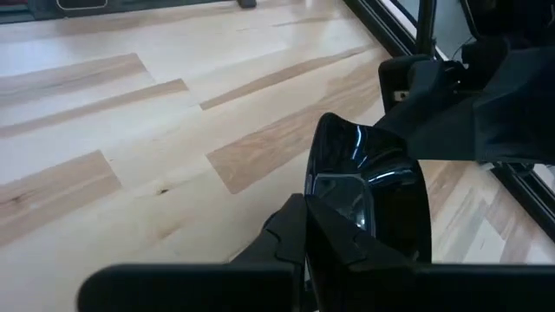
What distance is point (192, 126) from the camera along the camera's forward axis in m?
0.276

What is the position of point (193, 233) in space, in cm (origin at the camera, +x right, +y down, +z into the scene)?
(-6.9, 6.3, 23.2)

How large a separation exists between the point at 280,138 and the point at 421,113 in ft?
0.539

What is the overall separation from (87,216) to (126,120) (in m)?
0.089

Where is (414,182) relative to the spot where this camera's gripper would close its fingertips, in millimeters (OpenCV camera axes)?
(66, -4, 48)

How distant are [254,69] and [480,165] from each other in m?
0.398

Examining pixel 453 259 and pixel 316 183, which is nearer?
pixel 316 183

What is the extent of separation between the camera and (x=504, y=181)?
1.514 feet

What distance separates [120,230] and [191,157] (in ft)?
0.273

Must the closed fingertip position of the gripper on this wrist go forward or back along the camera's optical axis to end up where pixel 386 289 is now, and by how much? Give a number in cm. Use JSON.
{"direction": "back", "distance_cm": 6.6}

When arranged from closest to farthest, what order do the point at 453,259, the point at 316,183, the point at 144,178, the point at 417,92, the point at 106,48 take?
the point at 316,183
the point at 417,92
the point at 144,178
the point at 106,48
the point at 453,259

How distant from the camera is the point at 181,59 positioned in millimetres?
307

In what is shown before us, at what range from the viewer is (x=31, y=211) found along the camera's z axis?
0.194m

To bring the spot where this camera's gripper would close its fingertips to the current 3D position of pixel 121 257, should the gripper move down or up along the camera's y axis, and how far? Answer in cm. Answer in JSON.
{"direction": "down", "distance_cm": 5.5}

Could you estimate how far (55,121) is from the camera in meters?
0.226

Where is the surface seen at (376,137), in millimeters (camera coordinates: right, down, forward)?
(55, -11, 155)

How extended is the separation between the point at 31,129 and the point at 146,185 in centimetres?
9.4

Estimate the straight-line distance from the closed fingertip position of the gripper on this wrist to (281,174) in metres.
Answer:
0.184

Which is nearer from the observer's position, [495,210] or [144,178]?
[144,178]

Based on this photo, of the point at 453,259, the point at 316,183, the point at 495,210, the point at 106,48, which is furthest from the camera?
the point at 495,210

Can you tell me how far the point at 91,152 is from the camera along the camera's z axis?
22.7 centimetres

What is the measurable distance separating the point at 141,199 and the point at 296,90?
22.3cm

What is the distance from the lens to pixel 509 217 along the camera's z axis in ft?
1.405

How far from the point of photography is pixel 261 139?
0.303 meters

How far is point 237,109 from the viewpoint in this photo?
308 mm

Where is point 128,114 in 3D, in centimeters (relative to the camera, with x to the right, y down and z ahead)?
(-13.4, -3.9, 25.4)

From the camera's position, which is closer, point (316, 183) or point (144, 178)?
point (316, 183)
